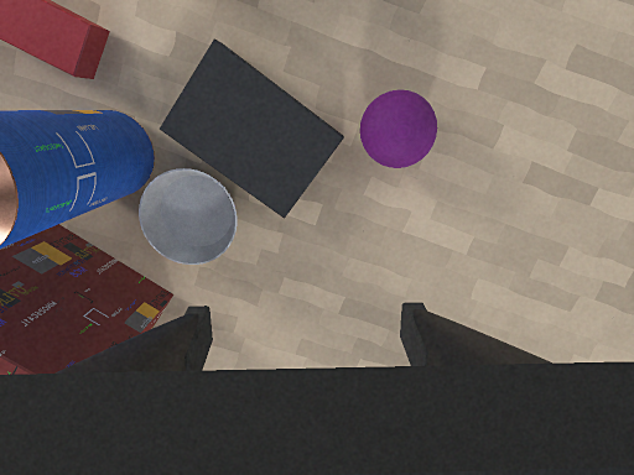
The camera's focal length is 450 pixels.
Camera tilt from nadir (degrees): 16 deg
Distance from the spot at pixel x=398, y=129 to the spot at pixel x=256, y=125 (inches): 3.2 in
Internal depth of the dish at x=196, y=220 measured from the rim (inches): 0.7 in
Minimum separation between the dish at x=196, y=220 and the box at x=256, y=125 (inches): 0.2 in
